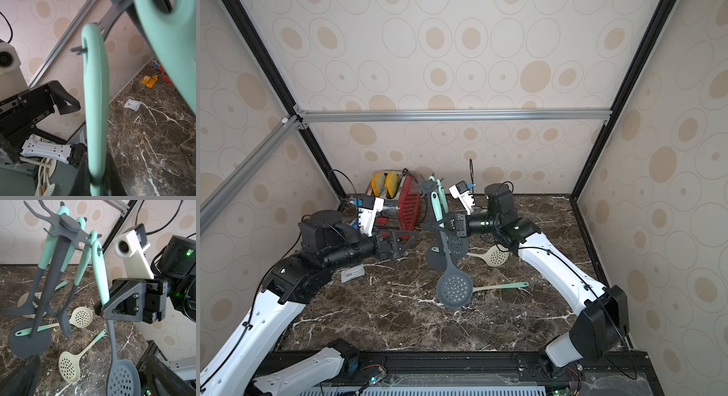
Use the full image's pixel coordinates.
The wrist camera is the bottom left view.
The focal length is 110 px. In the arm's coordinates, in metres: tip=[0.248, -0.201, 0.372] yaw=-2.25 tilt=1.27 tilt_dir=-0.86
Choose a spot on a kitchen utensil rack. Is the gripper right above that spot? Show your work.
Kitchen utensil rack: pixel (70, 223)
Going straight down, the gripper lands at: (33, 393)
Error right in the image ≈ -0.055 m (measured parallel to the ground, though from here the point appears right of the landing spot)
Error up in the image ≈ 0.147 m
Image right, in the arm's axes = (cos(yaw), sin(yaw)) = (cos(-2.25), sin(-2.25)) = (-0.628, -0.778)
Image up, in the arm's axes = (-sin(yaw), cos(yaw)) = (0.778, -0.628)
Move = error right × image right + error up × image up = -0.055 × (-0.628, -0.778) + 0.147 × (0.778, -0.628) = (0.149, -0.050) m
Goal = tip + move = (0.248, -0.201) + (0.149, -0.050) = (0.397, -0.251) m
Distance to move = √(0.149² + (-0.050)²) = 0.157 m
Lined up (within 0.02 m)? 0.157 ≥ 0.02, so no
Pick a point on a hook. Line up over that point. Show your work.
Hook: pixel (100, 249)
Going straight down, the gripper lands at: (33, 393)
Error right in the image ≈ -0.008 m (measured parallel to the ground, though from here the point appears right of the landing spot)
Error up in the image ≈ 0.114 m
Image right, in the arm's axes = (cos(yaw), sin(yaw)) = (cos(-2.25), sin(-2.25)) = (-0.628, -0.778)
Image up, in the arm's axes = (-sin(yaw), cos(yaw)) = (0.778, -0.628)
Move = error right × image right + error up × image up = -0.008 × (-0.628, -0.778) + 0.114 × (0.778, -0.628) = (0.094, -0.065) m
Goal = tip + move = (0.248, -0.201) + (0.094, -0.065) = (0.342, -0.266) m
Distance to move = √(0.094² + (-0.065)²) = 0.114 m
Lined up to begin with (within 0.02 m)? 0.114 ≥ 0.02, so no
